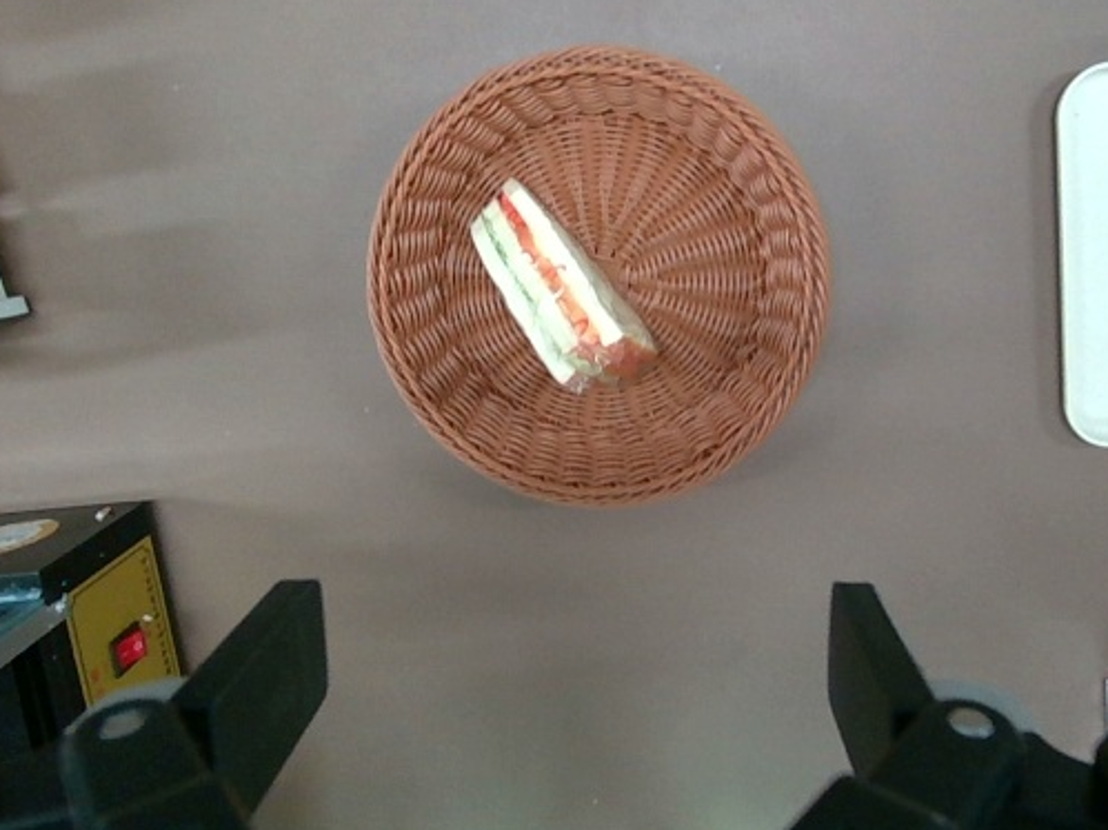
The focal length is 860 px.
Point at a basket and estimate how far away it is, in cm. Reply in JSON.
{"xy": [649, 158], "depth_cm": 56.9}
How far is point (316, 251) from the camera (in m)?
0.60
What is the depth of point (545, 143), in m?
0.57
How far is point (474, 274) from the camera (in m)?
0.59
